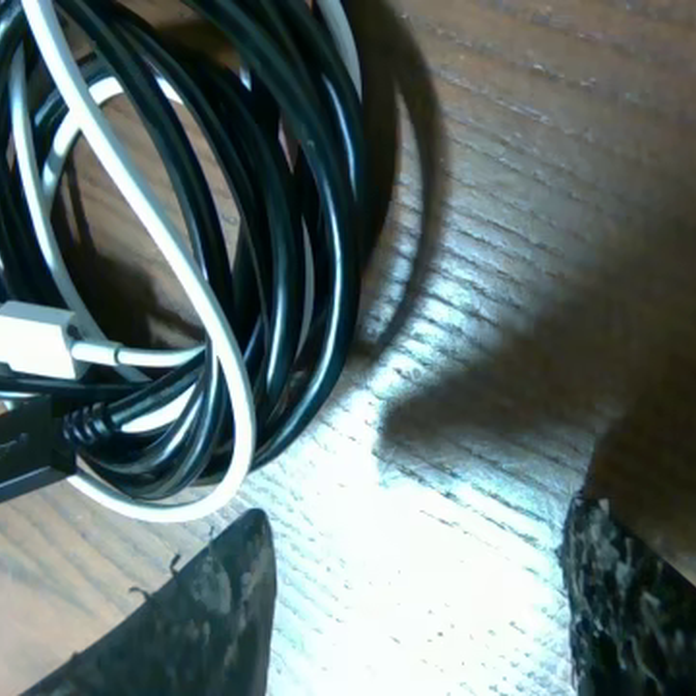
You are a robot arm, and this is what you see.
Compute the lateral displacement of the plug at (8, 455) from the center of the fingertips. (in millimeters) A rough figure will do.
left by 70 mm

Looking through the gripper camera, what's the vertical distance between the gripper's aim line and the plug at (8, 455) in millimeters? A rough figure will do.
up by 8 mm

Along the gripper's pointing direction, how far is the fingertip plane from the plug at (8, 455) in millimeters? A rough figure will do.
19 mm

